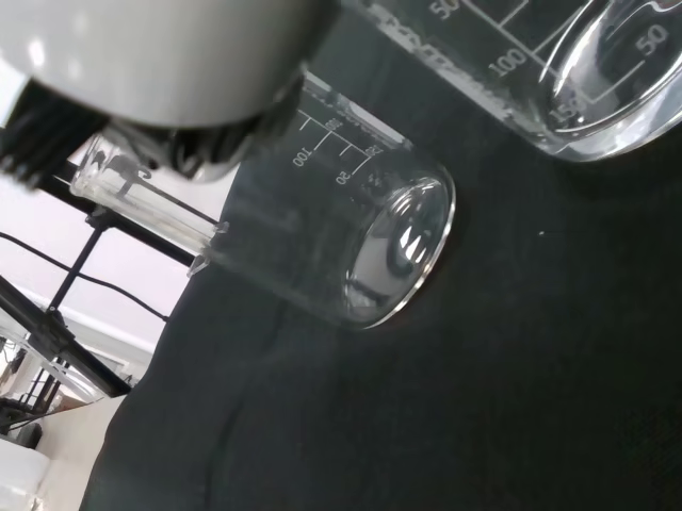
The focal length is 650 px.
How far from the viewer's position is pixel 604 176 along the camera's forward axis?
14.6cm

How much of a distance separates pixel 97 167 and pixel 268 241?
59mm

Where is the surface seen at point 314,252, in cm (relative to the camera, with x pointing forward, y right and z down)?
(22.6, -1.0, -0.1)

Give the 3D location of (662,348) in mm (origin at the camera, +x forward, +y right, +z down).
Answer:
(111, 54, 16)

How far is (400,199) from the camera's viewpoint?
224mm

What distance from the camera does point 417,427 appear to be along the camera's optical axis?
0.522ft

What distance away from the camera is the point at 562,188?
0.157 metres

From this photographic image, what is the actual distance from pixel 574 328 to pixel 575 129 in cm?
4.5

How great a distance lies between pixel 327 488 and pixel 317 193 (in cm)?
9.5

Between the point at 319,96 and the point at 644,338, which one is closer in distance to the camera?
the point at 644,338

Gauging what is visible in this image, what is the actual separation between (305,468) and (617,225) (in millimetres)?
116

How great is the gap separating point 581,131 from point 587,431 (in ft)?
0.215

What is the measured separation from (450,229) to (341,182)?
46 millimetres

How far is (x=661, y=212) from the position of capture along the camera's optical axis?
0.127 metres

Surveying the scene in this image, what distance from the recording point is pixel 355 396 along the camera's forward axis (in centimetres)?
19.3

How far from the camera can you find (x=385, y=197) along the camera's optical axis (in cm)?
22.7

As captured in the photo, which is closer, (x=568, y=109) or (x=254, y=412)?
(x=568, y=109)

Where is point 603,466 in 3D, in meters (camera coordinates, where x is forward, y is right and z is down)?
(0.110, 0.043, 0.035)

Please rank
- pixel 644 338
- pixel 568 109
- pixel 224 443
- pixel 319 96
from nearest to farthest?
pixel 644 338
pixel 568 109
pixel 319 96
pixel 224 443

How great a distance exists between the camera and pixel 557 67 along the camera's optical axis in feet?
0.432

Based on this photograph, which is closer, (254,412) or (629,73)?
(629,73)

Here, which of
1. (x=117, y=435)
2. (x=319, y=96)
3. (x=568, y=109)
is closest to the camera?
(x=568, y=109)

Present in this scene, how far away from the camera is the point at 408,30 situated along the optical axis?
0.133 meters
